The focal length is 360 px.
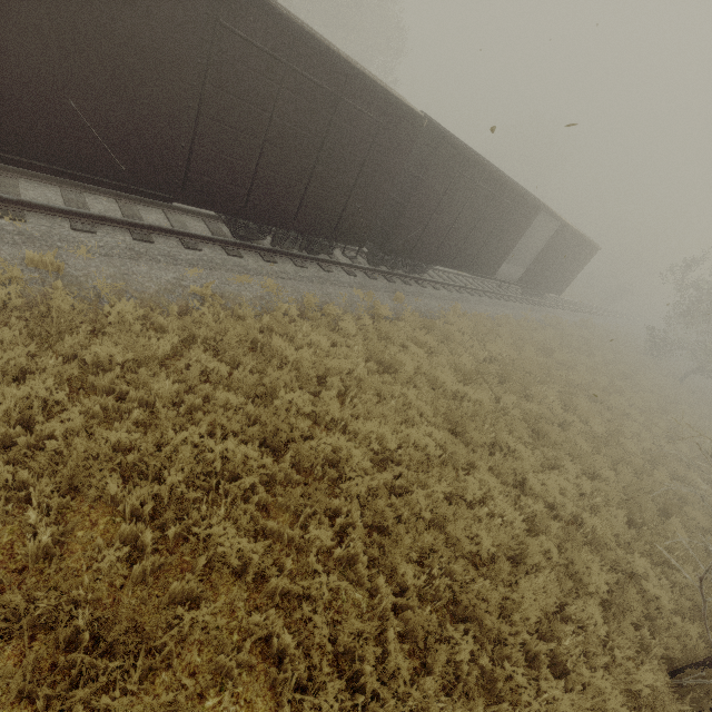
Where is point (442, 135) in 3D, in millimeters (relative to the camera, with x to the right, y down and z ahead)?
(2390, -6121, 9867)

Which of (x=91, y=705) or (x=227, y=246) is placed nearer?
(x=91, y=705)

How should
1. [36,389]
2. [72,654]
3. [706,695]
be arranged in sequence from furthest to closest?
[706,695], [36,389], [72,654]

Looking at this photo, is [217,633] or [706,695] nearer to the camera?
[217,633]

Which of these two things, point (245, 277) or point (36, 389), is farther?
point (245, 277)

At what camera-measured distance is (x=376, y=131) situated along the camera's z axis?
861cm

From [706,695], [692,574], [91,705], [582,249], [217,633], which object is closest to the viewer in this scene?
[91,705]

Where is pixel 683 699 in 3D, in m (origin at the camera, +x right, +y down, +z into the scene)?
(5.11, 5.35, 5.55)

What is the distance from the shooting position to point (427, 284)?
15.6m

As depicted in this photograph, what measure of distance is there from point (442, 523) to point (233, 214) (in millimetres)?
7540

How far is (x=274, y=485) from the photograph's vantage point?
5234 millimetres

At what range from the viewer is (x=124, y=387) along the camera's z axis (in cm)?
514

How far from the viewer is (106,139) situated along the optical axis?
19.4ft

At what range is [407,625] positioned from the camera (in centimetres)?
438

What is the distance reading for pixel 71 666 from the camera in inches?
119

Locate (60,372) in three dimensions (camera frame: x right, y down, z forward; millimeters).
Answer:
(-3860, 211, 4652)

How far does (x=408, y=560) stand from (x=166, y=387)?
427 centimetres

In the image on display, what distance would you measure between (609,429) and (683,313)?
72.3 feet

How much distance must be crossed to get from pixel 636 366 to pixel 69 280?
31.6 meters

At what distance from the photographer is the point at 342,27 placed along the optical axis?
991 inches

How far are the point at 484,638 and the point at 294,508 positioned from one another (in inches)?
117

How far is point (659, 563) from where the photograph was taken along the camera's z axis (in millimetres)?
7762
